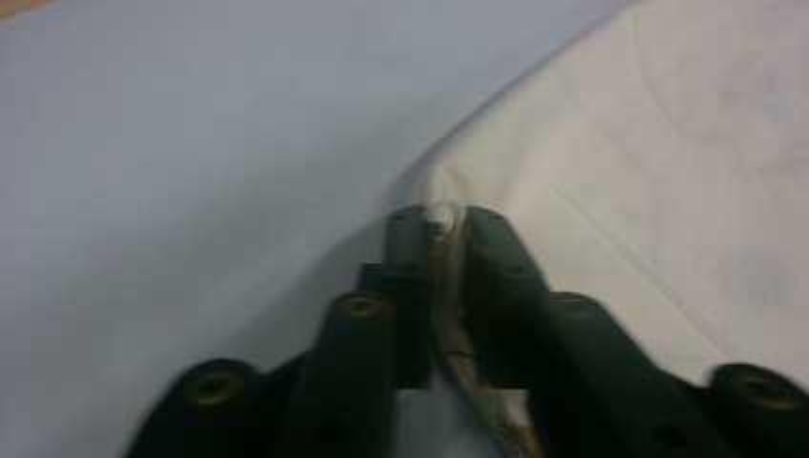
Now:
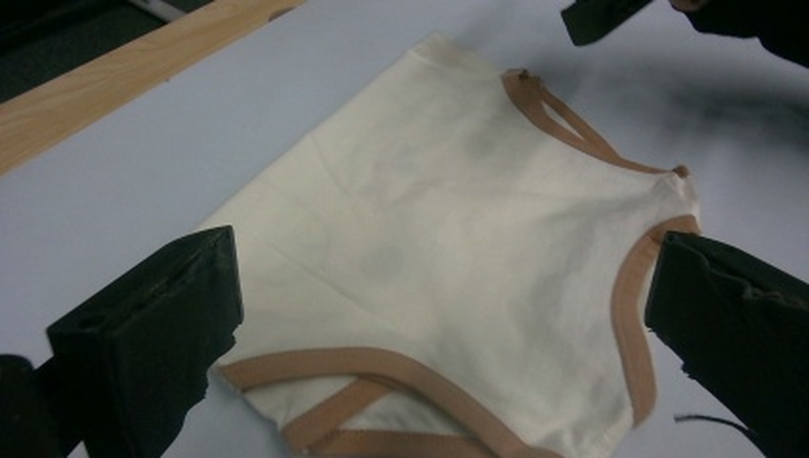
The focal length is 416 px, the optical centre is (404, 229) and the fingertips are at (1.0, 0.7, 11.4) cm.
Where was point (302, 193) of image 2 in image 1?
[611, 116]
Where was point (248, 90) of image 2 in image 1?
out of view
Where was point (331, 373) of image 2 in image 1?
out of view
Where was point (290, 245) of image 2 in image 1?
[598, 203]
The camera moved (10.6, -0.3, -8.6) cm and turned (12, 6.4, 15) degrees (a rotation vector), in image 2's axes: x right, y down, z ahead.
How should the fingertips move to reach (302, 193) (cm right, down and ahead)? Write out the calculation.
Same point in image 1: (611, 116)
Lens distortion: small
Corrected for the turn = (611, 116) rotated by (-12, -6.4, -15) degrees = (527, 169)
Shift in x = 527 - 302 = 225 px
Pixels from centre = 527 - 404 = 123 px
Depth = (focal length * move right - pixels from centre * move ahead) / shift = (416 * 10.6 - 123 * (-8.6)) / 225 = (4409.6 - (-1057.8)) / 225 = 5467.4 / 225 = 24.3 cm
Right of the camera = (x - centre x) * depth / focal length = (302 - 404) * 24.3 / 416 = -6.0 cm
Down from the camera = (y - centre y) * depth / focal length = (193 - 229) * 24.3 / 416 = -2.1 cm
From the fingertips = (right, down, depth) - fingertips = (-6.0, -2.1, 24.3) - (1.0, 0.7, 11.4) = (-7.0, -2.8, 12.9) cm
Is that point where the fingertips would close? no
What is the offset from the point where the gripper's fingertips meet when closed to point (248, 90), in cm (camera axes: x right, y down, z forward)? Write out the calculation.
Same point in image 1: out of view, so can't triangulate
Depth by eye ~ 29.7 cm
Right of the camera = (x - centre x) * depth / focal length = (248 - 404) * 29.7 / 416 = -11.1 cm
Down from the camera = (y - centre y) * depth / focal length = (90 - 229) * 29.7 / 416 = -9.9 cm
From the fingertips = (right, down, depth) - fingertips = (-11.1, -9.9, 29.7) - (1.0, 0.7, 11.4) = (-12.1, -10.6, 18.3) cm
Is that point where the fingertips would close? no
